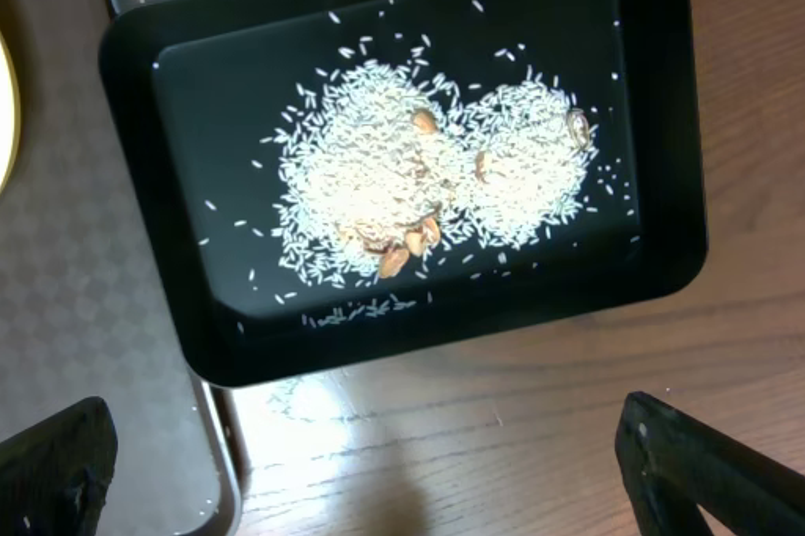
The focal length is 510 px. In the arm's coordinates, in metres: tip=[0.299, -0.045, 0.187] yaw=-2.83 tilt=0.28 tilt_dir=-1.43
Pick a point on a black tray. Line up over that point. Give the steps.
Black tray: pixel (208, 52)
Spot straight below the gripper: (340, 262)
Error right in the picture ≈ -0.069 m
Error up in the picture ≈ 0.113 m
Picture right, in the arm's axes = (cos(yaw), sin(yaw)) = (cos(-2.83), sin(-2.83)) = (-0.952, -0.307)
Picture up, in the arm's axes = (-sin(yaw), cos(yaw)) = (0.307, -0.952)
Move = error right * picture right + error up * picture up = -0.069 * (-0.952, -0.307) + 0.113 * (0.307, -0.952) = (0.100, -0.086) m
Target = tip + move = (0.299, -0.045) + (0.100, -0.086) = (0.399, -0.131) m
Length of the move = sqrt(0.100^2 + (-0.086)^2) = 0.132 m
Lined up before the move (within 0.02 m)? 0.132 >= 0.02, so no
